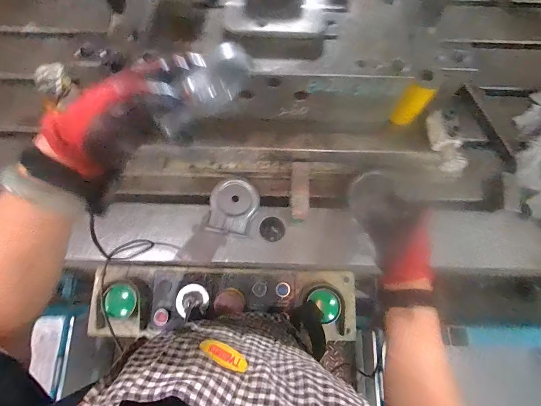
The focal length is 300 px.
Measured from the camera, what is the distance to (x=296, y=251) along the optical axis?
63.3cm

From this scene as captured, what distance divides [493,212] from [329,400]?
57.8cm

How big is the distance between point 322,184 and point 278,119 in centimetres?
17.6

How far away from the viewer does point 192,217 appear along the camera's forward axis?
0.617 m

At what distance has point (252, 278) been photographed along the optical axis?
0.629 m

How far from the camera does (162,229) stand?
0.616 m

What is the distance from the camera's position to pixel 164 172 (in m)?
0.623

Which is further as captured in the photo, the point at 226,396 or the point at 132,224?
the point at 132,224

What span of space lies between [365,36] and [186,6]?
26.3 cm

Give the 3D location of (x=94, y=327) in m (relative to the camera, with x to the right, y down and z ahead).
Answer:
(-0.363, 0.257, 0.612)

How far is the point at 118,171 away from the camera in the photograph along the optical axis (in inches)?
13.10

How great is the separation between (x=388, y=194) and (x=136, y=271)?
556 mm

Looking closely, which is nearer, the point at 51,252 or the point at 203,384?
the point at 203,384

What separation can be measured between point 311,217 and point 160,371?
1.428 feet

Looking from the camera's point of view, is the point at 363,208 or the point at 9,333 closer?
the point at 9,333

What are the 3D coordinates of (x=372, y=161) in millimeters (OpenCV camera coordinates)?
(201, -83, 586)

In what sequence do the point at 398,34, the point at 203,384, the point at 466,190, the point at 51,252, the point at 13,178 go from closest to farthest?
the point at 203,384
the point at 13,178
the point at 51,252
the point at 398,34
the point at 466,190

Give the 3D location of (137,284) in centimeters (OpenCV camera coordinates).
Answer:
(-28.4, 17.3, 63.5)

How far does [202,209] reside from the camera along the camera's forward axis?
0.621 meters

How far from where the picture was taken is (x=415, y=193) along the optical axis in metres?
0.572

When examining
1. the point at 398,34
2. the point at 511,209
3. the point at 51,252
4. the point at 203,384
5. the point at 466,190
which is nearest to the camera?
the point at 203,384

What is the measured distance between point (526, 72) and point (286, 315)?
2.620ft

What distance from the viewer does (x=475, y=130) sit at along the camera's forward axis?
2.199ft
